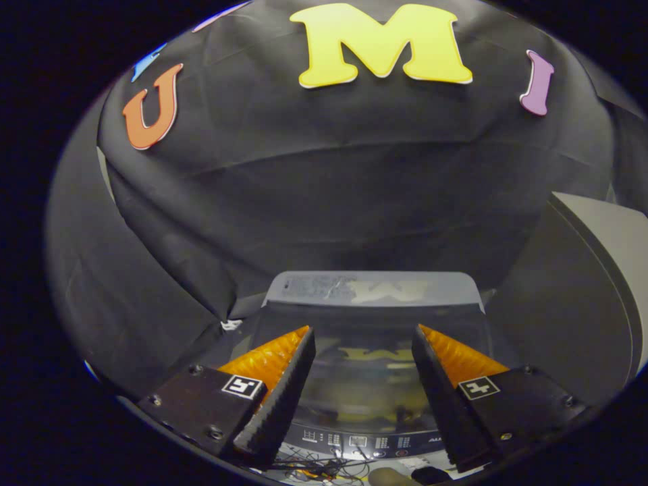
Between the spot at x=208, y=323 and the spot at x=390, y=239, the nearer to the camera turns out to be the spot at x=390, y=239.
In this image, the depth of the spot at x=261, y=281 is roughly 88.1 cm.
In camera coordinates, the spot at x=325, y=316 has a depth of 28.3 cm.
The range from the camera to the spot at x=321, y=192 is 54.8 cm.
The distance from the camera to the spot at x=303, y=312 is 29.3 cm.
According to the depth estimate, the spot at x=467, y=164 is 43.0 cm from the camera.
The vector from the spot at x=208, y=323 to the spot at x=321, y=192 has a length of 96.4 cm.
